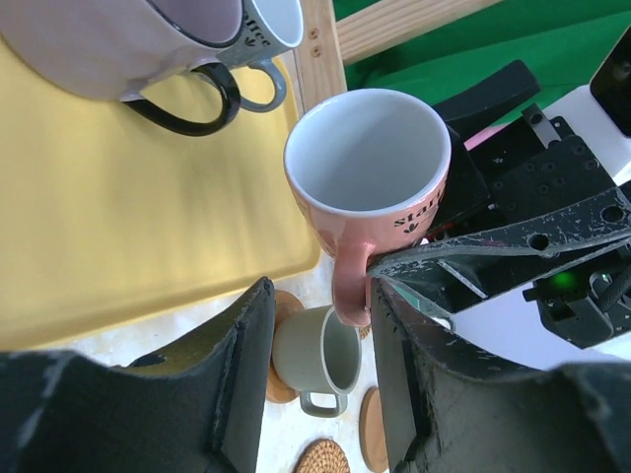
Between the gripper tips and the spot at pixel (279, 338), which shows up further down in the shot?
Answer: The spot at pixel (279, 338)
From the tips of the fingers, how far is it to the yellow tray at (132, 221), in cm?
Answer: 13.3 centimetres
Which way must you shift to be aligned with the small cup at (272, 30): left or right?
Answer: Left
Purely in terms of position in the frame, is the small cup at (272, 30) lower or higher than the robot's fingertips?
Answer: Higher
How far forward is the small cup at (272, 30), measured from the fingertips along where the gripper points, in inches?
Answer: 6.6 inches
